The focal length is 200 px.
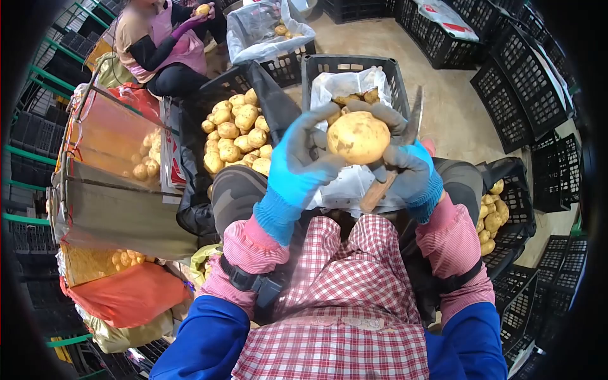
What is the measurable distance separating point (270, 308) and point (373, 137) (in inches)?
14.09

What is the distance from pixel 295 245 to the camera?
15.05 inches

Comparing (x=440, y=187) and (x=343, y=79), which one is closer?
(x=440, y=187)

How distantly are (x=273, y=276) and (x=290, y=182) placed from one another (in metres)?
0.154

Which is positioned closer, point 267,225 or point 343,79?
point 267,225

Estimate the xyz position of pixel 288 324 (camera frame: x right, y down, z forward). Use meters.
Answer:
(-0.014, 0.190, 0.220)

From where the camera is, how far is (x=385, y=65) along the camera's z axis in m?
0.527

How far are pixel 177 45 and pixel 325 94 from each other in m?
0.766

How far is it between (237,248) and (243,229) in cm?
3.3

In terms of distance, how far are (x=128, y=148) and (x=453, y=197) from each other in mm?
1186

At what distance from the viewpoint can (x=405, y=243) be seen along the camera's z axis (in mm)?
354

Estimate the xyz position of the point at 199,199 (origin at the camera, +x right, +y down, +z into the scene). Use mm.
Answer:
(-312, 41, 558)

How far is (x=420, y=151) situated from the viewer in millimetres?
206

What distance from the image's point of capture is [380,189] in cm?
26.6

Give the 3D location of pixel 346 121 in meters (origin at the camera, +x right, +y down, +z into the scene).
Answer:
(0.054, -0.073, 0.203)

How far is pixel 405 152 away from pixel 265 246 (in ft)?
0.736

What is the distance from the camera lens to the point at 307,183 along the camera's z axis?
22.0cm

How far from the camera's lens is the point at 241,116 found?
632 mm

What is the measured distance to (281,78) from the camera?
79.6 cm

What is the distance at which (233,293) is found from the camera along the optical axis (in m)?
0.271
